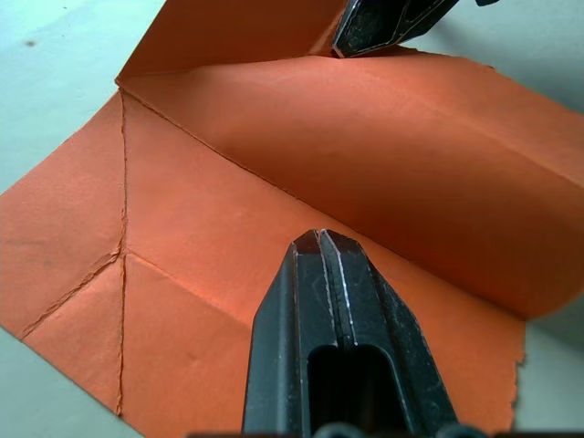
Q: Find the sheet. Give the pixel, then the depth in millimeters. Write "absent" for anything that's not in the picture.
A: (274,182), 114 mm
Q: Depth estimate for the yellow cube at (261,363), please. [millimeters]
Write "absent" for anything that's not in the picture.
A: absent
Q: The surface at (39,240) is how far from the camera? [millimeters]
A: approx. 100 mm
